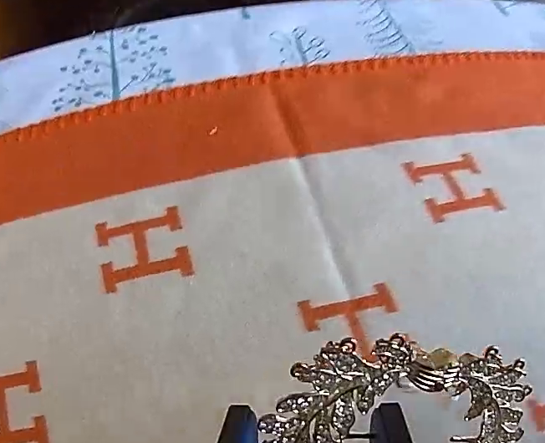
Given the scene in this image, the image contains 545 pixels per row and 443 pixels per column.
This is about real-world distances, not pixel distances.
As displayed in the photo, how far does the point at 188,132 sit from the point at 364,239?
4.78 inches

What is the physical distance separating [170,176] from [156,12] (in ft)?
2.52

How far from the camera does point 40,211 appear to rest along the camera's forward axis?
0.881 ft

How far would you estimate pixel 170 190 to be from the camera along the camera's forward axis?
27.6cm

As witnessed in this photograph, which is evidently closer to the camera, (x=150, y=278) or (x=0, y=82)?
(x=150, y=278)

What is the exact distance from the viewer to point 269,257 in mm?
252

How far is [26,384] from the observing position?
214mm

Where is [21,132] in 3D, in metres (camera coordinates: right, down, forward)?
(-0.162, -0.061, 0.302)

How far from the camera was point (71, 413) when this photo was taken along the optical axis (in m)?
0.21

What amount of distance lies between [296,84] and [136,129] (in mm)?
104

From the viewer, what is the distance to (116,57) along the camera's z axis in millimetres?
347

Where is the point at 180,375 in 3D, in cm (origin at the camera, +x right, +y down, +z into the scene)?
(-4.2, 6.7, 21.8)

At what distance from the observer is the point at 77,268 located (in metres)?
0.25

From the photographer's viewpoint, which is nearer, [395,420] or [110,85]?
[395,420]

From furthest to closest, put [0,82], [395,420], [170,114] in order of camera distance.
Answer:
[0,82], [170,114], [395,420]

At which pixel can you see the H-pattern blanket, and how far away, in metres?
[226,195], 0.274 metres

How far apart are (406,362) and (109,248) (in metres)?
0.18

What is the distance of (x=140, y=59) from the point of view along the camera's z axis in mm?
344
